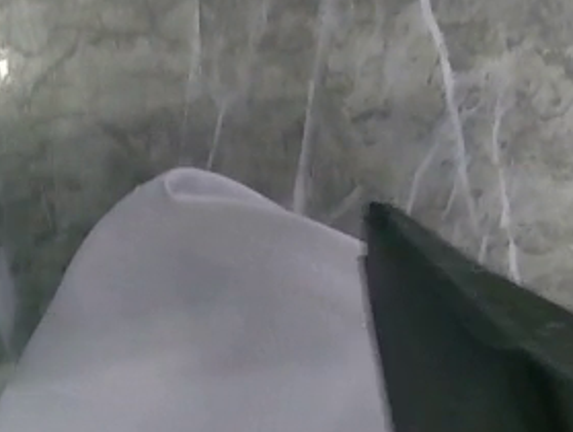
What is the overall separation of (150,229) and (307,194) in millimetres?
33

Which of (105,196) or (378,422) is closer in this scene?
(105,196)

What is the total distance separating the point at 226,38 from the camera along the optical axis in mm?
158

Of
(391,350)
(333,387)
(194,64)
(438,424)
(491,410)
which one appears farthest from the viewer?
(333,387)

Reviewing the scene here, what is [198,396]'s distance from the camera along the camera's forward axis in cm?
17.2

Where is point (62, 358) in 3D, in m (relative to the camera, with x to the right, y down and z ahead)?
(-0.045, 0.029, 0.163)

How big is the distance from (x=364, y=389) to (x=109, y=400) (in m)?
0.06

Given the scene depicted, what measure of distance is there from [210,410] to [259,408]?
0.035 ft

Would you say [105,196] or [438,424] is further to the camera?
[105,196]

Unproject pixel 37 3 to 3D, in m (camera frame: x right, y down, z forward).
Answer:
(-0.047, -0.040, 0.147)

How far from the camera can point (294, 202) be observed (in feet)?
0.55

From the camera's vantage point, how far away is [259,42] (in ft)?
0.52

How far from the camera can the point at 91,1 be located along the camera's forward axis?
14.9 cm

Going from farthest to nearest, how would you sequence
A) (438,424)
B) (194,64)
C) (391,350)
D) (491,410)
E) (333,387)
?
(333,387)
(194,64)
(391,350)
(438,424)
(491,410)

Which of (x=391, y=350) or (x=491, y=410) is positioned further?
(x=391, y=350)

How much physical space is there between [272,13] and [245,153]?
2.9 cm

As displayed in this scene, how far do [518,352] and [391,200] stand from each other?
0.09 meters

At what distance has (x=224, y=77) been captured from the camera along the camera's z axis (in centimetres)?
15.9

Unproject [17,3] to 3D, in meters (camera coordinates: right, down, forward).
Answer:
(-0.051, -0.040, 0.146)

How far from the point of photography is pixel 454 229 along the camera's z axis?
7.06 inches

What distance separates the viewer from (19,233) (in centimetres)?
15.5

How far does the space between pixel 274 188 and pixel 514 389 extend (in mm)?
91

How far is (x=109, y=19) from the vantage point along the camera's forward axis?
0.495 feet
